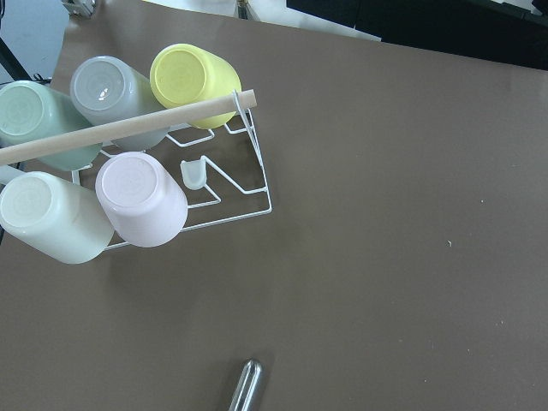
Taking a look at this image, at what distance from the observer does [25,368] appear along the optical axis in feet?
1.504

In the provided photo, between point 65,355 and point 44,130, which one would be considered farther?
point 65,355

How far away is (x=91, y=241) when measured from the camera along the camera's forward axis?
1.200 ft

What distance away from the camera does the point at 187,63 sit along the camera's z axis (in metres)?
0.333

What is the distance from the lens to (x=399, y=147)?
479mm

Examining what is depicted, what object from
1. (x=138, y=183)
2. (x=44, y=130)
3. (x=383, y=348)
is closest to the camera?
(x=138, y=183)

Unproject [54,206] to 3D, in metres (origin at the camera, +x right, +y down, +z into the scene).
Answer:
(-0.178, -0.001, 0.323)

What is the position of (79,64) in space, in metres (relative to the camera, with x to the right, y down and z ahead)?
(-0.254, -0.186, 0.517)

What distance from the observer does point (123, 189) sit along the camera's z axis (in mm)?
321

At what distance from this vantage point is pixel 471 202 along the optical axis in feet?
1.522

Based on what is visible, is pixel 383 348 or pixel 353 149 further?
pixel 353 149

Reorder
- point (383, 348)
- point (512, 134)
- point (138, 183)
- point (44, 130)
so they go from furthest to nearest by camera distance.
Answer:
point (512, 134) → point (383, 348) → point (44, 130) → point (138, 183)

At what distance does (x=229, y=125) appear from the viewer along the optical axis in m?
0.491

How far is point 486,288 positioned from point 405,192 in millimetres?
140

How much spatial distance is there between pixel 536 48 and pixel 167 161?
1.534ft

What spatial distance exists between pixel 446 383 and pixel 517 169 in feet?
0.849

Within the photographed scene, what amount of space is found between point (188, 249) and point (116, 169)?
17.2 cm

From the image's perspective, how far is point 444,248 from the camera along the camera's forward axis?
17.99 inches

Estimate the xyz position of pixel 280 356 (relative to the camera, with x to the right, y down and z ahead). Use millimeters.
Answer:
(7, 167, 447)

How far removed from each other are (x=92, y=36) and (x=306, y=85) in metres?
0.291

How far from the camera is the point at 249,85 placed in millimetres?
501

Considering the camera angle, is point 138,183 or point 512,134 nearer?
point 138,183

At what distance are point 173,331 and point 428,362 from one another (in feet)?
0.944
